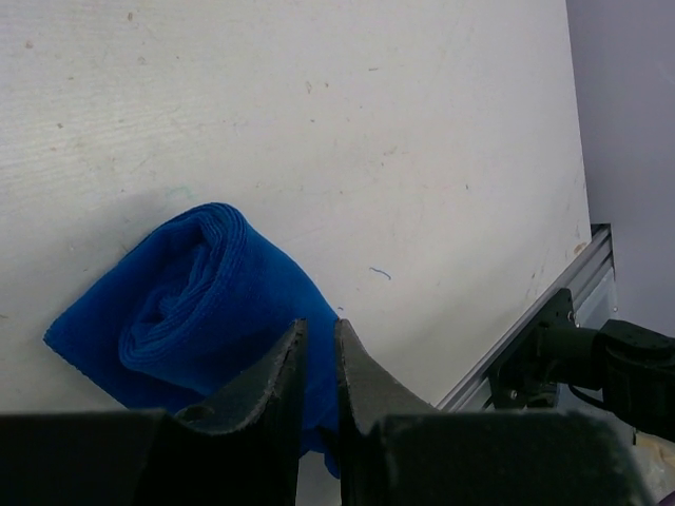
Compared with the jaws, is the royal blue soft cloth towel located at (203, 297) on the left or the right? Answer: The answer is left.
